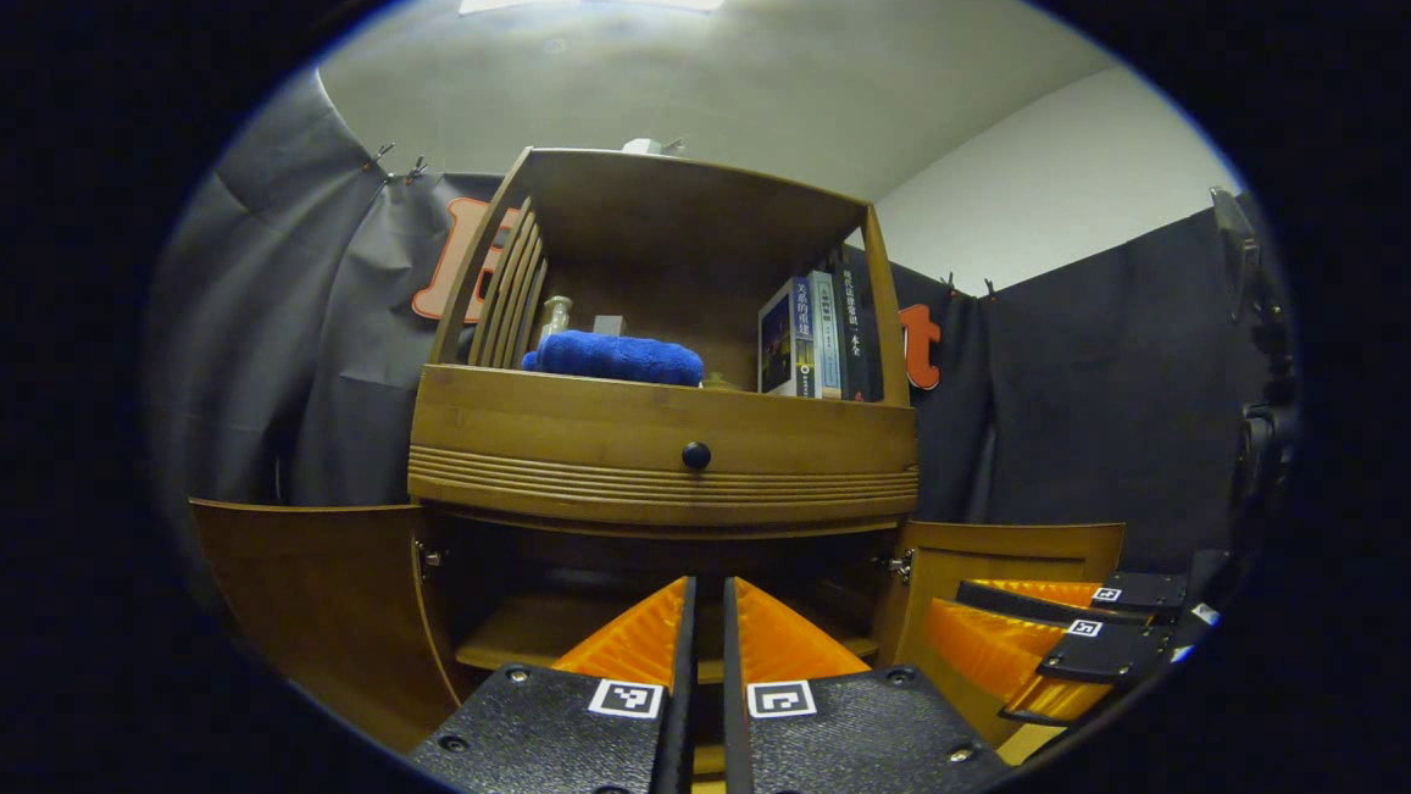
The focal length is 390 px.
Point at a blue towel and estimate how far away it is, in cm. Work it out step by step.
Pixel: (615, 356)
Opposite edges: (537, 349), (702, 365)
Size in pixels = sqrt((702 - 537)**2 + (365 - 349)**2) = 166 px
Real size ~ 17.9 cm
Distance = focal length * real size / size in pixels = 390 * 17.9 / 166 = 42.1 cm
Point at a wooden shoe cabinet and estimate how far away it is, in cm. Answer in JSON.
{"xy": [664, 471], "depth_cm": 33.9}
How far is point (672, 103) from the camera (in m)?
1.30
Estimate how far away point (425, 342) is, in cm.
61.7
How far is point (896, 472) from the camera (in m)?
0.39
